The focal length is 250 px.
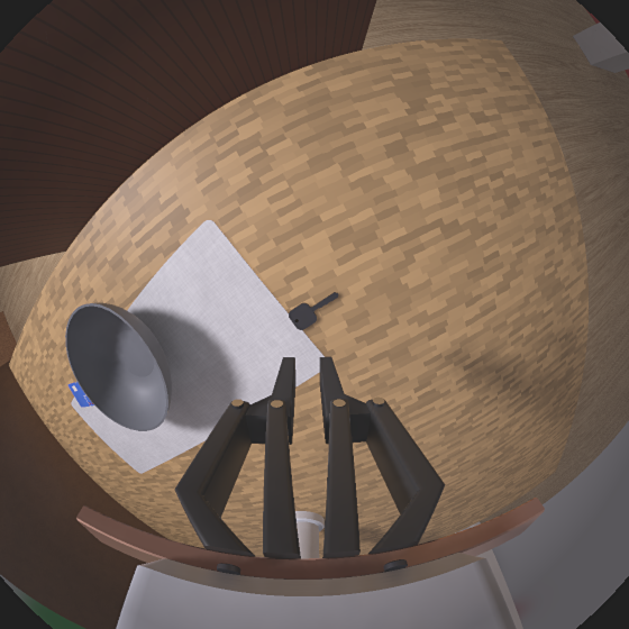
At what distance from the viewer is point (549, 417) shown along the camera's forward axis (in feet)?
1.15

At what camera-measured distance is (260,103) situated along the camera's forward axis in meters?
0.20

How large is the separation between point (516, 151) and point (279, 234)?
327mm

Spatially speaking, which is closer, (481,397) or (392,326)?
(392,326)

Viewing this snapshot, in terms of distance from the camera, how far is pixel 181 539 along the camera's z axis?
512 mm

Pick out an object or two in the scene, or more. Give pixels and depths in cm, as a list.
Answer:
- bowl (119, 365): 29.1 cm
- key (308, 312): 26.9 cm
- card (80, 394): 32.1 cm

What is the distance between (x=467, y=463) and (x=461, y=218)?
17.17 inches

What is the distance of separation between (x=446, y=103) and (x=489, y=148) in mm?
74

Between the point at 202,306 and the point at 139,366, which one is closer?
the point at 202,306

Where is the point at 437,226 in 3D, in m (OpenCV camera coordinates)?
(0.134, -0.096, 0.243)

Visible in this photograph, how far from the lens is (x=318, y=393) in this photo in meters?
0.31

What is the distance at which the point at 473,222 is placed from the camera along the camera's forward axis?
0.789ft

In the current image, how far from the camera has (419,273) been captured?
0.26 meters

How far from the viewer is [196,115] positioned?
20.44 inches

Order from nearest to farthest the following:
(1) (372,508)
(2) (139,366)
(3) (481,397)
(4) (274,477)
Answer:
1. (4) (274,477)
2. (2) (139,366)
3. (3) (481,397)
4. (1) (372,508)

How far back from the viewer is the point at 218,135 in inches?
8.32

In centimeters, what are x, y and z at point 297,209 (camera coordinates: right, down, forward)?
(-1.7, -10.5, 24.0)

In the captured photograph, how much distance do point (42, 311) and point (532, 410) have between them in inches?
36.87
